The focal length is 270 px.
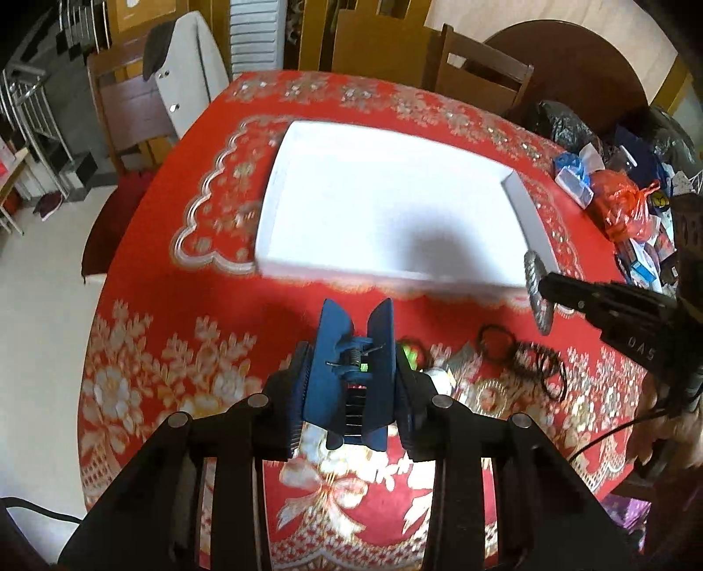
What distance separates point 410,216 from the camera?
290 millimetres

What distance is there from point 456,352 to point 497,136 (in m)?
0.496

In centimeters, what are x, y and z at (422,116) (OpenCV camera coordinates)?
(14.0, -32.1, 42.0)

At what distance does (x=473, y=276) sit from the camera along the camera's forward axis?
271 mm

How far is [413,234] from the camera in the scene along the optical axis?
279 mm

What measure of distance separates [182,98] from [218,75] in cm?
12.6

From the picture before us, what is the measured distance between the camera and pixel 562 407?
22.1cm

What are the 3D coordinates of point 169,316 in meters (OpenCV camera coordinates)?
(-0.160, 0.026, 0.204)

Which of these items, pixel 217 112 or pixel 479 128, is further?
pixel 479 128

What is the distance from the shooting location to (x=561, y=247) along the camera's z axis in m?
0.336

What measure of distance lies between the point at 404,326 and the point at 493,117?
2.055 ft

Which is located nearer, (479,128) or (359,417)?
(359,417)

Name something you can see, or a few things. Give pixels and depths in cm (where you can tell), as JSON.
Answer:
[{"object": "white jacket", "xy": [189, 66]}, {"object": "empty white tray", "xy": [281, 185], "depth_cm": 27.9}, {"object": "round table", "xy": [176, 308], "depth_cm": 20.8}]

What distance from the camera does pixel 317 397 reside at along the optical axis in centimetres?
9.3

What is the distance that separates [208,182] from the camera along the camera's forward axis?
0.900 feet

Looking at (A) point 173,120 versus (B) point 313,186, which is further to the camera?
(A) point 173,120

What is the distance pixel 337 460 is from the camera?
7.04 inches

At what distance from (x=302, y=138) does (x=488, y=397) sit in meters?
0.369
